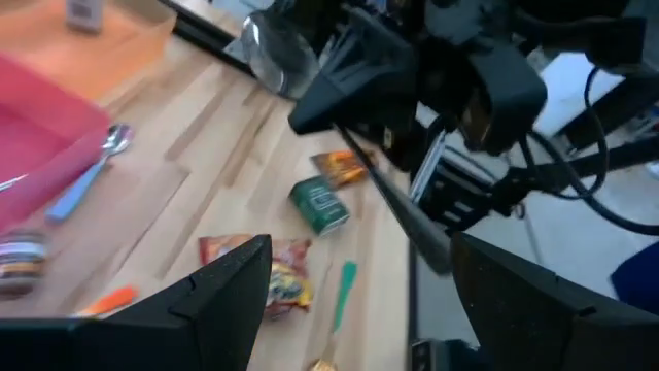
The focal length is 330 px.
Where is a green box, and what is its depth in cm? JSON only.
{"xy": [316, 201], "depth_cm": 49.4}
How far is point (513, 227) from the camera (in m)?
2.39
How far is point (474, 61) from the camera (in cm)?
18.9
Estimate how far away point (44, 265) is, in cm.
32.0
